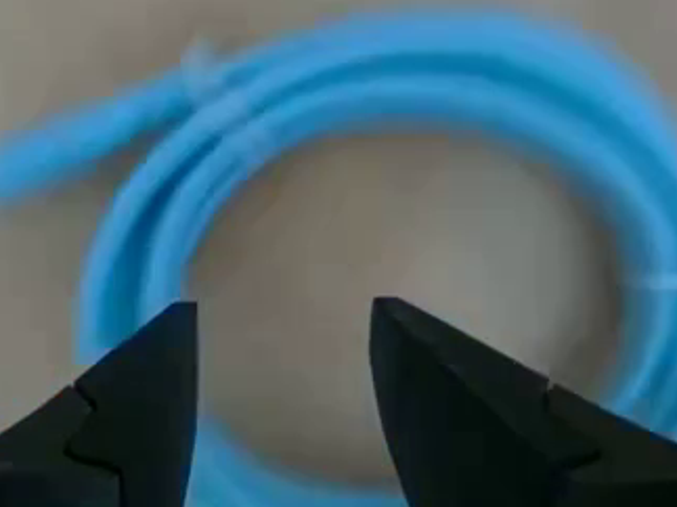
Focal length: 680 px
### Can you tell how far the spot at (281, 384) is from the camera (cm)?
Approximately 17.0 cm

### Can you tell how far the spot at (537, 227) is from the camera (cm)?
Approximately 17.1 cm

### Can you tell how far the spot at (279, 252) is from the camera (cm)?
Approximately 16.2 cm

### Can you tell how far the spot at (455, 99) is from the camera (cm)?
Approximately 14.3 cm

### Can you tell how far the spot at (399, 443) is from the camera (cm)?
Approximately 9.8 cm

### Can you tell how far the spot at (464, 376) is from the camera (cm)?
Approximately 8.1 cm

